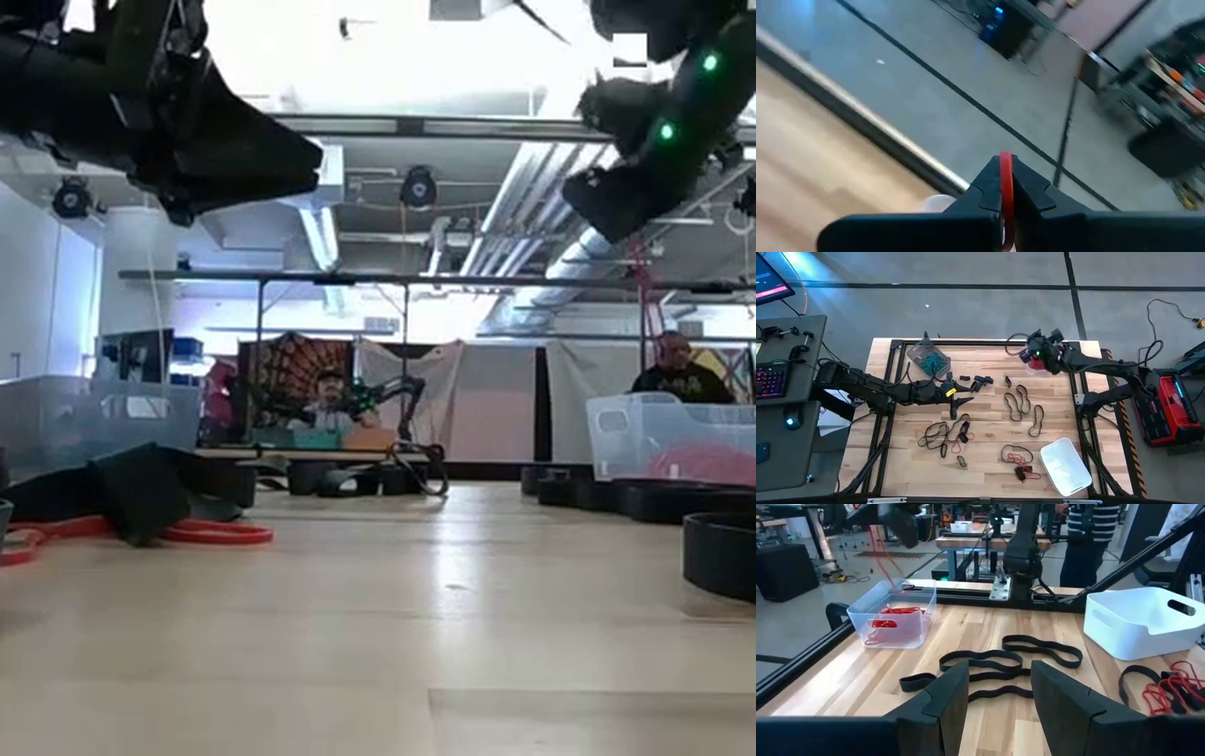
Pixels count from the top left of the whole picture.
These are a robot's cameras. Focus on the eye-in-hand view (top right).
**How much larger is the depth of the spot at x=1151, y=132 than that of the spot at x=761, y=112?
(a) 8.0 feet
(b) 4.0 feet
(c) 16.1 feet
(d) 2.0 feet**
a

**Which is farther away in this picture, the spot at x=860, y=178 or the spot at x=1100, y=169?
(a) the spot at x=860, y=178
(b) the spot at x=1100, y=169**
b

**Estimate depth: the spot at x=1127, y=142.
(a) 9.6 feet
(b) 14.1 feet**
a

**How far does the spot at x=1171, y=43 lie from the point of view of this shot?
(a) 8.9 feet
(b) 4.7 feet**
a

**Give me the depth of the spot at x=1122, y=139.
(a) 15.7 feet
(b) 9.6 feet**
b

